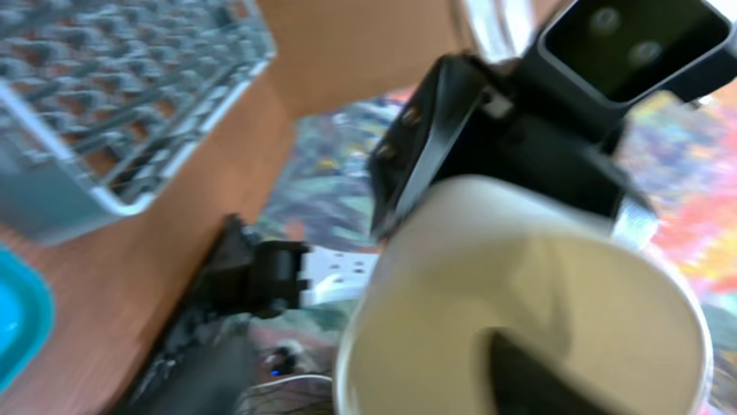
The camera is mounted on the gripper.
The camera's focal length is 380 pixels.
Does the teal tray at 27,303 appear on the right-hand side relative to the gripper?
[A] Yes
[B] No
B
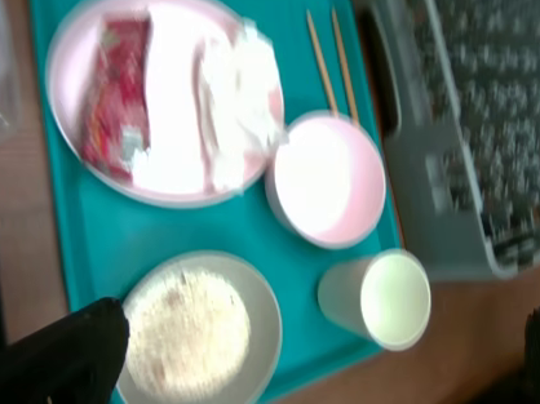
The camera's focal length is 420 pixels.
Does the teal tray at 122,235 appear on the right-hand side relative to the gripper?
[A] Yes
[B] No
B
